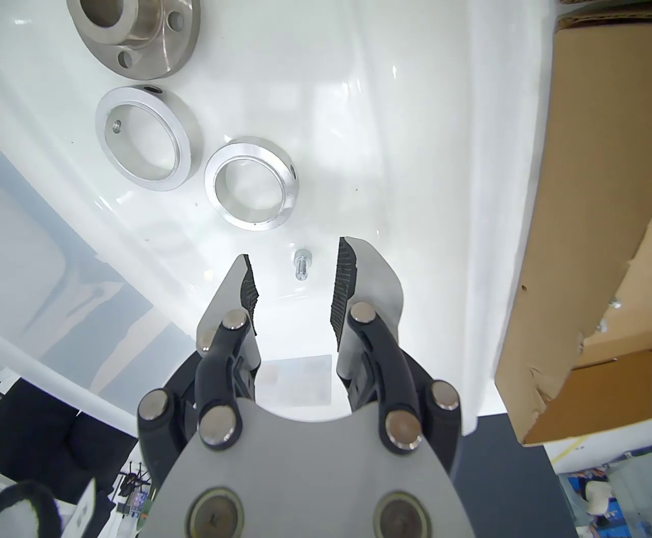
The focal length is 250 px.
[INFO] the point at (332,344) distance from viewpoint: 9.5in
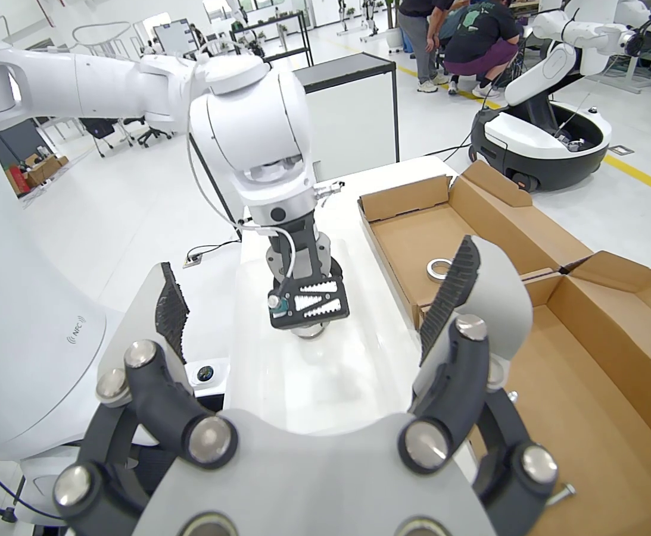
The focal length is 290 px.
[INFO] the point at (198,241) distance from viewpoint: 75.1in
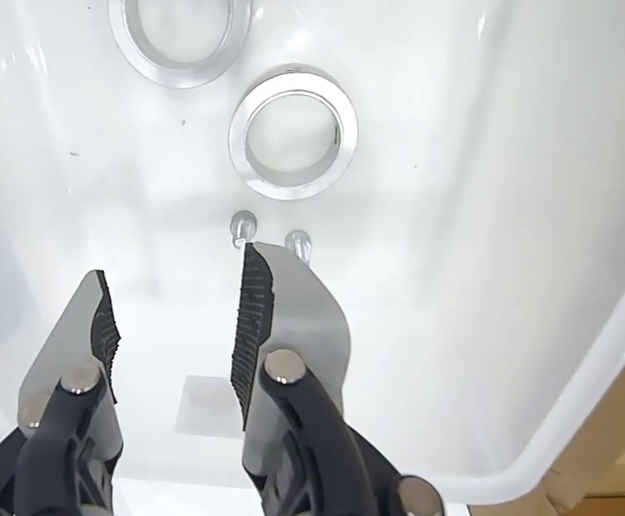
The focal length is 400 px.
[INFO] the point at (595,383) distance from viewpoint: 4.9in
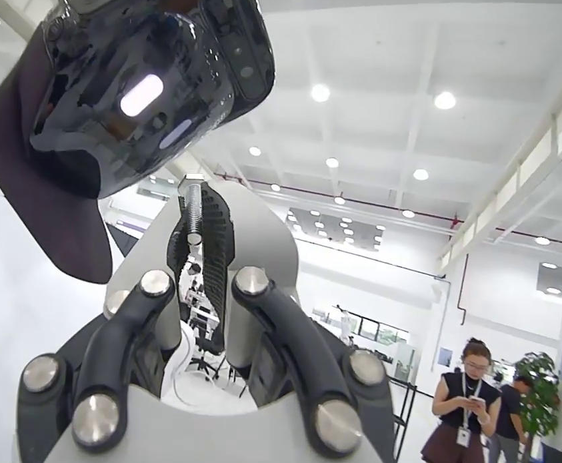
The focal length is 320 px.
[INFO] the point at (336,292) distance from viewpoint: 291.9in
